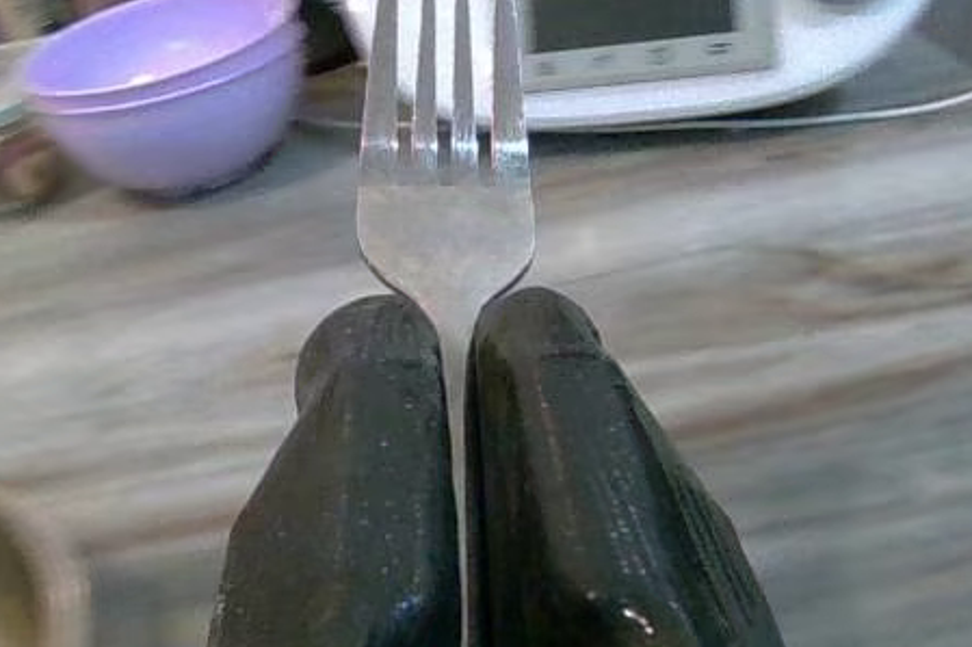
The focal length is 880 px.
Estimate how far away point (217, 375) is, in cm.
32.1
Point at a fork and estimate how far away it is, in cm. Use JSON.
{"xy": [442, 210], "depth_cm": 11.7}
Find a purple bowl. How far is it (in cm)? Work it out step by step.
Pixel: (154, 46)
Edges: (25, 84), (297, 3)
Span in the image = √((297 − 25)² + (84 − 3)²) = 284 px
Actual span ≈ 14.5 cm
Distance = focal length × actual span / span in the image = 880 × 14.5 / 284 = 44.9 cm
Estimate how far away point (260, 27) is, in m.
0.48
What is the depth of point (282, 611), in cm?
5.7
